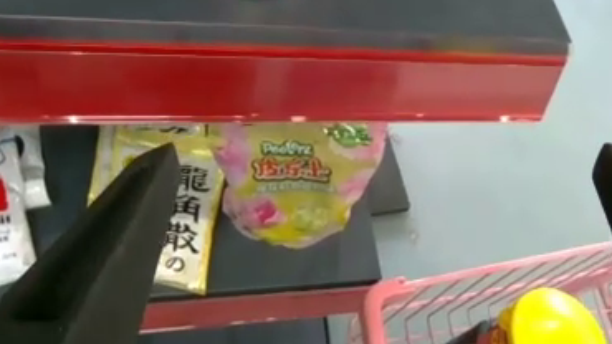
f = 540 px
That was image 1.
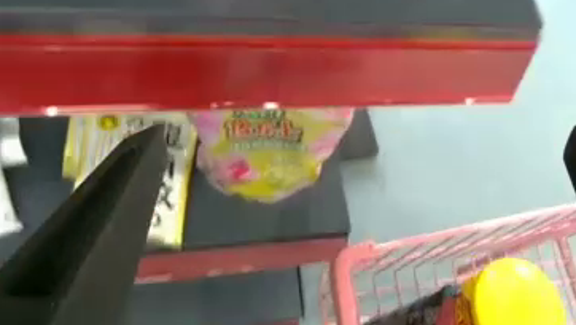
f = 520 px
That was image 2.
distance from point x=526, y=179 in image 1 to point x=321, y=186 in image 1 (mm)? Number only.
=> 1010
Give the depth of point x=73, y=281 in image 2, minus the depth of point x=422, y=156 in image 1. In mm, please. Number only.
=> -1298
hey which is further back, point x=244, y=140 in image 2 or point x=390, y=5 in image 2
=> point x=244, y=140 in image 2
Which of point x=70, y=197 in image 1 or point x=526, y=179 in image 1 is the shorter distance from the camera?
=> point x=70, y=197 in image 1
